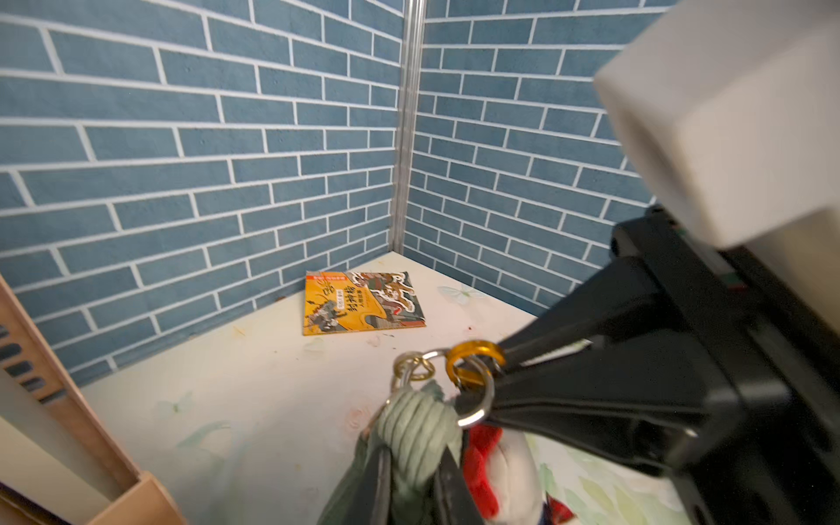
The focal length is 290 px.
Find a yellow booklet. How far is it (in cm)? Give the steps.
Location: (354, 301)
Opposite edges: (305, 303), (418, 303)
Span in the image = 418 - 305 = 113 px
Physical span ≈ 22.5 cm
Distance from the camera = focal length × physical span / span in the image = 290 × 22.5 / 113 = 57.7 cm
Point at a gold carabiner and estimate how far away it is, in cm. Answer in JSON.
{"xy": [470, 347], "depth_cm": 11.9}
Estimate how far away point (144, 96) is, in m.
0.36
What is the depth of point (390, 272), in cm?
68.8
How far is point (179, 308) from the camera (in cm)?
47.8
